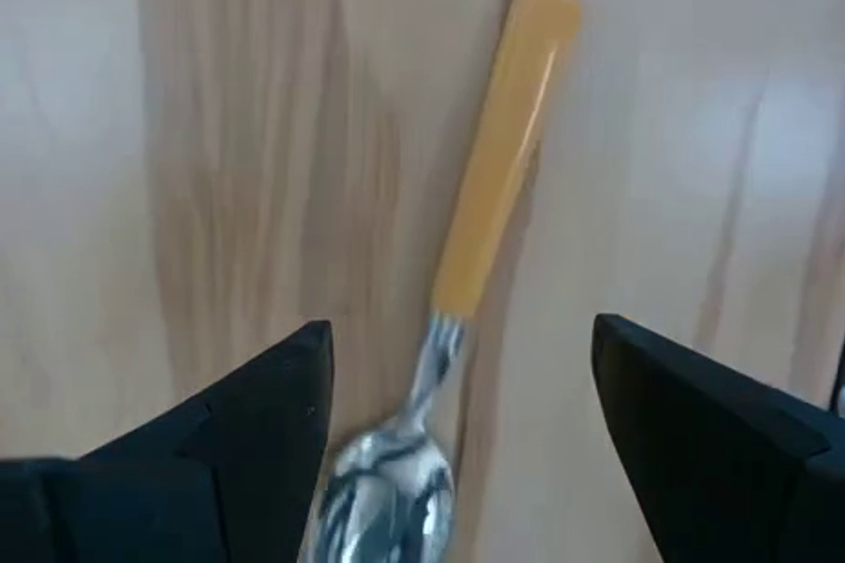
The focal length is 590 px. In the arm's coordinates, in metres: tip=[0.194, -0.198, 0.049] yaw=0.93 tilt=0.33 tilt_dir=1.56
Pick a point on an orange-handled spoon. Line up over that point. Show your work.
Orange-handled spoon: pixel (501, 146)
Where the gripper would land: (384, 274)
Offset right in the picture ≈ 0.034 m
Offset up in the picture ≈ 0.036 m
Picture right, in the arm's axes = (cos(yaw), sin(yaw)) = (cos(0.93), sin(0.93)) = (0.598, 0.802)
Picture up, in the arm's axes = (-sin(yaw), cos(yaw)) = (-0.802, 0.598)
Move = offset right × picture right + offset up × picture up = 0.034 × (0.598, 0.802) + 0.036 × (-0.802, 0.598) = (-0.009, 0.049) m
Goal = tip + move = (0.194, -0.198) + (-0.009, 0.049) = (0.185, -0.149) m
Distance to move = √((-0.009)² + 0.049²) = 0.050 m
Lined up before the move (within 0.02 m)? 0.050 ≥ 0.02, so no
